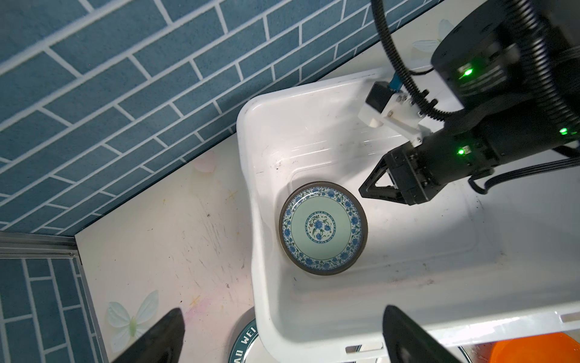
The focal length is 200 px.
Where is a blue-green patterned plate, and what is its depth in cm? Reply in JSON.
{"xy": [323, 228], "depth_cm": 36.6}
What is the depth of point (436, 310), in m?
0.23
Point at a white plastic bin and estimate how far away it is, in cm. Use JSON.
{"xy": [470, 259], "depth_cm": 34.4}
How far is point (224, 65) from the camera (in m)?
0.33
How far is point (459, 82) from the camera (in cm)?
15.8
